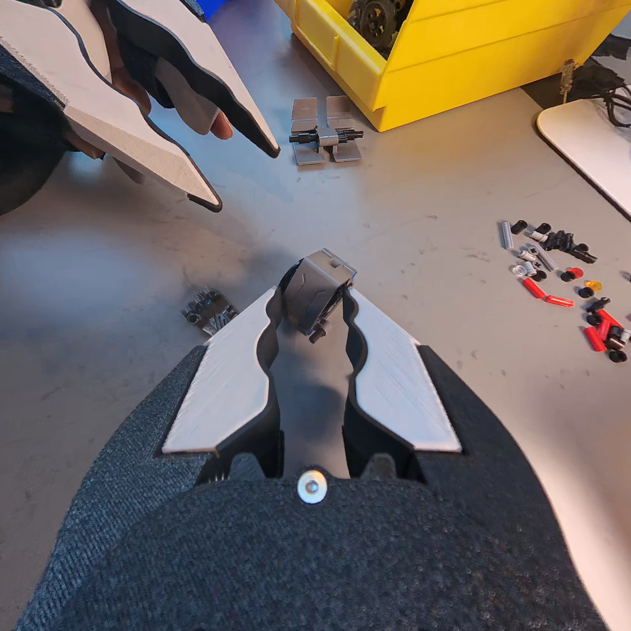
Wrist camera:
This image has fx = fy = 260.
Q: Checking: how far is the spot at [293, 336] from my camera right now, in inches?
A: Roughly 6.6 inches.
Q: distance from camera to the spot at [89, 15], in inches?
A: Roughly 5.1 inches.
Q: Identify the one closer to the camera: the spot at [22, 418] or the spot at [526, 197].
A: The spot at [22, 418].
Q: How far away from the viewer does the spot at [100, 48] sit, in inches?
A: Roughly 5.4 inches.
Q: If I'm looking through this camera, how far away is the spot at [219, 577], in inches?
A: Roughly 1.6 inches.
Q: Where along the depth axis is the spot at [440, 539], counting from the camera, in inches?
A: Roughly 1.8 inches.
